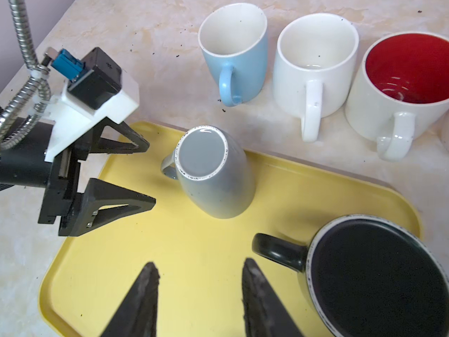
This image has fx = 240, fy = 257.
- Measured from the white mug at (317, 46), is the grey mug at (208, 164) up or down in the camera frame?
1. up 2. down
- 2
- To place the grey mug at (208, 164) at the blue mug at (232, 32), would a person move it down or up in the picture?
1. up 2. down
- 1
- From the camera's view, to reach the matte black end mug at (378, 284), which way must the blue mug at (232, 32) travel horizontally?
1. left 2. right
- 2
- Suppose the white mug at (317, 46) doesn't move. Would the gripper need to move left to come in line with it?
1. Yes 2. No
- 2
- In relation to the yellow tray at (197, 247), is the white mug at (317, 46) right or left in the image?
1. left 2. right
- 2
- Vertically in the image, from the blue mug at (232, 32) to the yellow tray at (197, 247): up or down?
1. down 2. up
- 1
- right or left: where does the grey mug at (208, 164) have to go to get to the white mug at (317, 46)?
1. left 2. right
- 2
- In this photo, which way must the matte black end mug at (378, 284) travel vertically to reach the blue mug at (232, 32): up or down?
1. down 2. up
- 2
